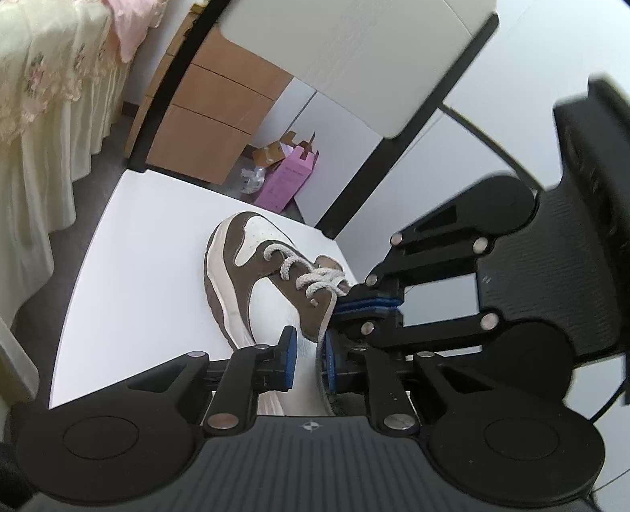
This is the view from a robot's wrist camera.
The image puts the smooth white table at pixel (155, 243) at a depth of 26 cm.
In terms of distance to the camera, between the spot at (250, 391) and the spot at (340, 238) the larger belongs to the spot at (340, 238).
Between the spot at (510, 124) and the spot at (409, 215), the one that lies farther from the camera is the spot at (409, 215).
